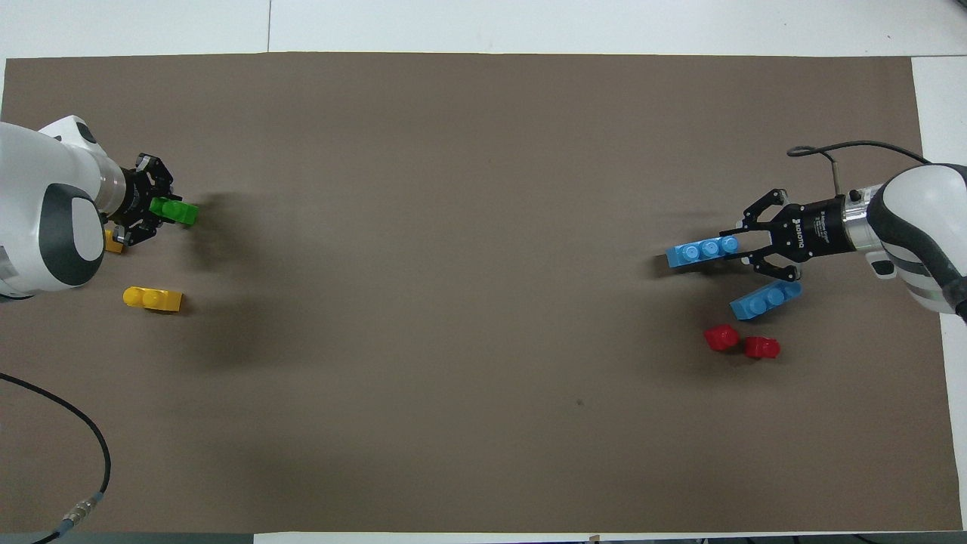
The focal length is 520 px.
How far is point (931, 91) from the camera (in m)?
0.895
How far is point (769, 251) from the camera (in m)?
0.749
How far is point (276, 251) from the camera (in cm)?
85.9
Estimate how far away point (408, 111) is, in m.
0.890
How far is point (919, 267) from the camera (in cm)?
52.8
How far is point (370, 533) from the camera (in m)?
0.814
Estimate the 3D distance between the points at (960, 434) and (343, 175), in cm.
108.1
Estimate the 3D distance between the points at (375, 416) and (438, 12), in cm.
70.3
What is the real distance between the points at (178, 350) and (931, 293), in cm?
102.1
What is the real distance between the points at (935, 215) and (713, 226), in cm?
39.2
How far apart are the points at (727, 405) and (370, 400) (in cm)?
57.7
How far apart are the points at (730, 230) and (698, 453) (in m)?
0.356
